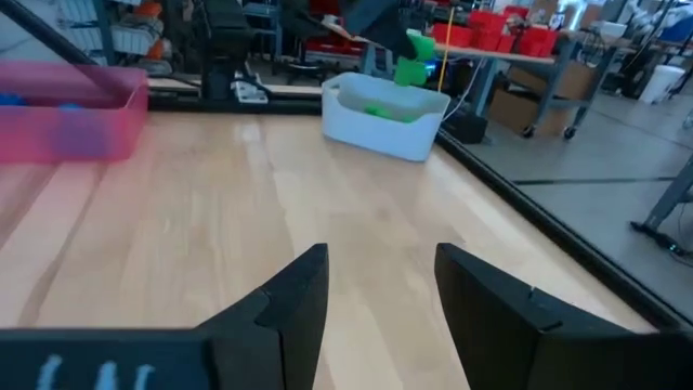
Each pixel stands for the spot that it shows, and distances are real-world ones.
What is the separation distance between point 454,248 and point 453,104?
3457 millimetres

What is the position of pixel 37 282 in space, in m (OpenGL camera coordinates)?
(-0.232, -0.064, -0.258)

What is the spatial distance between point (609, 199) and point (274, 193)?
288.8 centimetres

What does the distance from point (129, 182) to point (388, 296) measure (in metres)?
0.307

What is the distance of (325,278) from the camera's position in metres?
0.092

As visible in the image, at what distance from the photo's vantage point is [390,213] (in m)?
0.405

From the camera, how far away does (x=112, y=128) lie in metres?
0.394

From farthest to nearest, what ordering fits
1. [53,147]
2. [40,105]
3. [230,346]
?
[40,105] → [53,147] → [230,346]

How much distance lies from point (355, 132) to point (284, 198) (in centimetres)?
19.1

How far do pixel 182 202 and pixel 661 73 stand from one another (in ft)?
21.488

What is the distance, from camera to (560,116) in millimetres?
3452

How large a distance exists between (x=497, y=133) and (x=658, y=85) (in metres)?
3.374

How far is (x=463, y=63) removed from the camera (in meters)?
3.440

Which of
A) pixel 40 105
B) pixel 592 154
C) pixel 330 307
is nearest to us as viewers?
pixel 330 307

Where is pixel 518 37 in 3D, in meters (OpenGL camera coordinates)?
(1.319, 1.234, -2.698)

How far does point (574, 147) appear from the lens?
3.389 metres

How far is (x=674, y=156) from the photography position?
11.792 feet

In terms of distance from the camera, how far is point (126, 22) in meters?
2.266

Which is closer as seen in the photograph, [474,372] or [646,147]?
[474,372]

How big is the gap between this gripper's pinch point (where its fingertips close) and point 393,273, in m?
0.223

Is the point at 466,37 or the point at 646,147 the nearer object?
the point at 466,37

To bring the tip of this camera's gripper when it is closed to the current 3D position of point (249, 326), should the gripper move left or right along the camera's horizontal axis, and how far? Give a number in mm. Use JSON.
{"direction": "left", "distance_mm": 27}

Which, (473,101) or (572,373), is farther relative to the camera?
(473,101)

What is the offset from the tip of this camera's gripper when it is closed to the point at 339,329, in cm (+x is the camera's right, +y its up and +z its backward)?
(-1.7, -8.2, -15.3)

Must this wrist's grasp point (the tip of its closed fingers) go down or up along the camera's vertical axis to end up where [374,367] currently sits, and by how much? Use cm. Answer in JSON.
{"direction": "down", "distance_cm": 9.9}

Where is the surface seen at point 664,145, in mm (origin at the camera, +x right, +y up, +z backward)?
(3512, 561, -3851)

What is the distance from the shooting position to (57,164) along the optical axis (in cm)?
39.5
